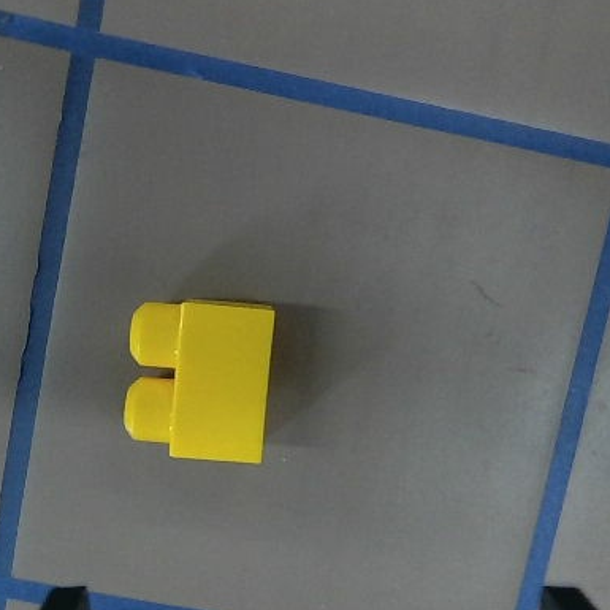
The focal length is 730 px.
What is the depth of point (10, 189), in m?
0.285
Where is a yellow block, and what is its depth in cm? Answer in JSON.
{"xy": [206, 411], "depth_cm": 27.8}
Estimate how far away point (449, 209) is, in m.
0.286
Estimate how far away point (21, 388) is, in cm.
29.6
